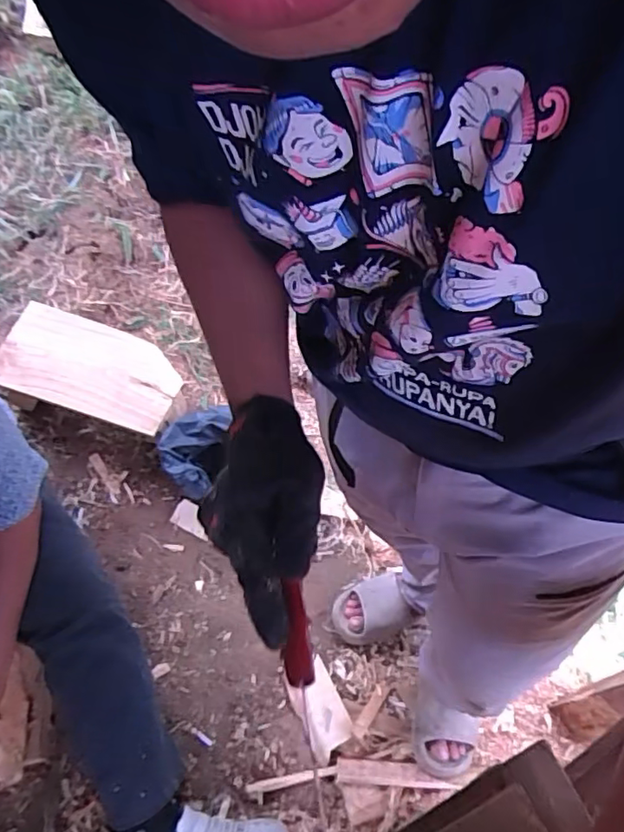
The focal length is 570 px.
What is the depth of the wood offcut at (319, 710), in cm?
108.5
